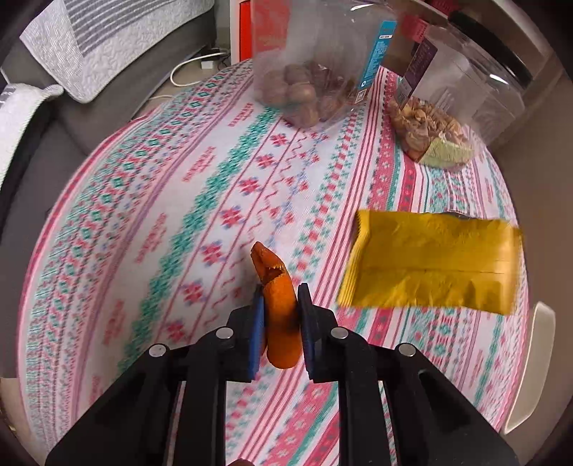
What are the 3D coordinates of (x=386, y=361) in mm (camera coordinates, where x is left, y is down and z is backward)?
(-39, 46, -66)

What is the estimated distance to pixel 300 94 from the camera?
0.163 metres

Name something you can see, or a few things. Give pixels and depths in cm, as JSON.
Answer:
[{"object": "yellow wrapper", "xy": [429, 261], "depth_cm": 15.0}, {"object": "orange peel", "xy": [277, 304], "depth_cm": 10.4}]

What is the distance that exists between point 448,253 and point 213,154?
0.221 meters

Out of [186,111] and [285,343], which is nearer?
[285,343]

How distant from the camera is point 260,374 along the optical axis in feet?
0.386

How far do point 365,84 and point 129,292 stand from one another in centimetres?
25.9

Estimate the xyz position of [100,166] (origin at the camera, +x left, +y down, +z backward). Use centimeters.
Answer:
(18.4, -7.2, -15.8)

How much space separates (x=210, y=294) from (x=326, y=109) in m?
0.181

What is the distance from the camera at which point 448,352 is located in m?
0.129

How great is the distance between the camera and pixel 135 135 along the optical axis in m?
0.181

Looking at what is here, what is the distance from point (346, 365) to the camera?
0.197ft

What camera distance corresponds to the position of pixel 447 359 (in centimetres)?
12.7

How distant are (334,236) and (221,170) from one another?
0.100m

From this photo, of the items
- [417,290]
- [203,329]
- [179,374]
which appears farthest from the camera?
[417,290]

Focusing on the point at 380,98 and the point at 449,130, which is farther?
the point at 380,98

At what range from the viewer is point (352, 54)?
0.116 meters

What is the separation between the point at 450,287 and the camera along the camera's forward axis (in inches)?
5.69
